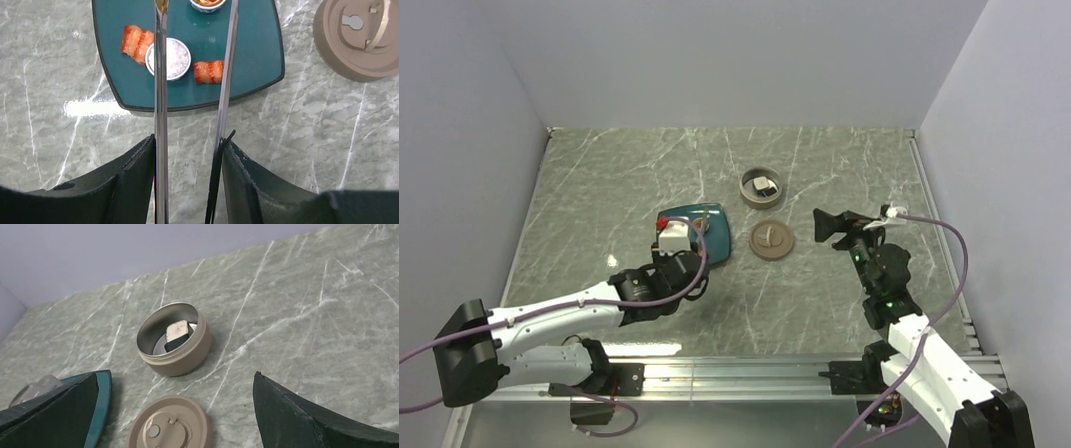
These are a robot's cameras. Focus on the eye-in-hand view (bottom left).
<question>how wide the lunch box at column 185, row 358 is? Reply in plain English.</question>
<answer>109 mm or so.</answer>
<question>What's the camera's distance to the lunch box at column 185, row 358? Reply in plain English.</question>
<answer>Maybe 384 mm.</answer>
